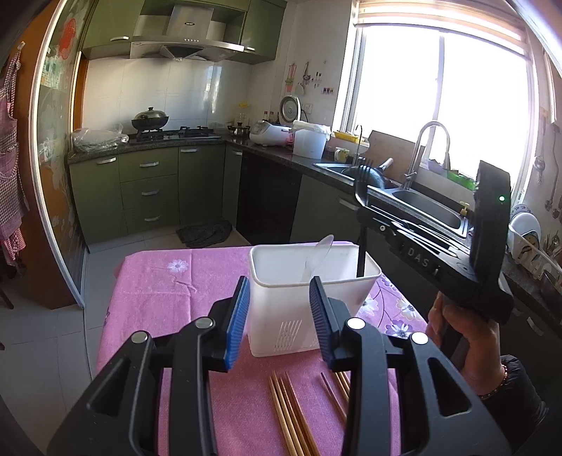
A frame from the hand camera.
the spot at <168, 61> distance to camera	1.34m
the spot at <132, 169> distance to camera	1.24m
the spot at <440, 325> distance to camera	0.14m
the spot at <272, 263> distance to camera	0.25m
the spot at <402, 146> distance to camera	1.10m
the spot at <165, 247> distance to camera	1.56m
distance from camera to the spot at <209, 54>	1.40m
